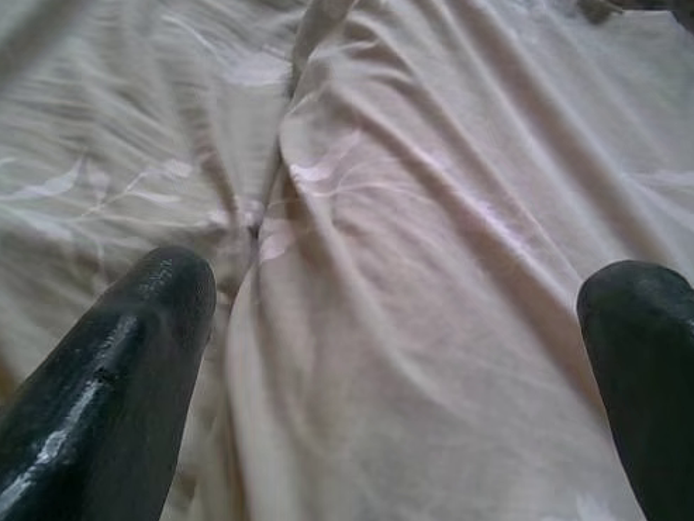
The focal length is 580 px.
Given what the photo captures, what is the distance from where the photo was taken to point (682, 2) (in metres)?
0.653

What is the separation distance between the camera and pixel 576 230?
0.327m

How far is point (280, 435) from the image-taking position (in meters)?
0.236

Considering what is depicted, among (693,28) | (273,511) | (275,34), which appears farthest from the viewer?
(693,28)

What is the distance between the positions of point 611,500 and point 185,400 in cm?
22.4

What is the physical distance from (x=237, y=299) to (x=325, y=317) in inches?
2.87

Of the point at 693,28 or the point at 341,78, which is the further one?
the point at 693,28

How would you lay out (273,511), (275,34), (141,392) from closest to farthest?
(141,392)
(273,511)
(275,34)

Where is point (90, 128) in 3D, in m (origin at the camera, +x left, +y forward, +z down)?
(0.162, 0.356, -0.083)

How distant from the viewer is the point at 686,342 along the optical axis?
0.071 m

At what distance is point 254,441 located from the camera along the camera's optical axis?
242 millimetres

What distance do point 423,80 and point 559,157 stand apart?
0.103 m

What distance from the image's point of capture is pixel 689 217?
1.272 ft

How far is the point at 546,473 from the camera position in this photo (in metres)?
0.241

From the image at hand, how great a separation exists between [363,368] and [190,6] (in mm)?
353

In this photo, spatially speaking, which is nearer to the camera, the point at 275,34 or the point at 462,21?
the point at 462,21

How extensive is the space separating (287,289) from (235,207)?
0.338 ft

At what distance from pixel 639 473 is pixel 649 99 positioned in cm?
44.9

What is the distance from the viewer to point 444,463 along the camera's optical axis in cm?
23.0

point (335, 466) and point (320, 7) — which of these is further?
point (320, 7)

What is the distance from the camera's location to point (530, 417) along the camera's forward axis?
253 millimetres

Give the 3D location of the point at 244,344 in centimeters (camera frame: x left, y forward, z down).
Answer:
(5.1, 28.0, 4.2)

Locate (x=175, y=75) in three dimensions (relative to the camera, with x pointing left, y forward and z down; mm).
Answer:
(125, 411, -135)
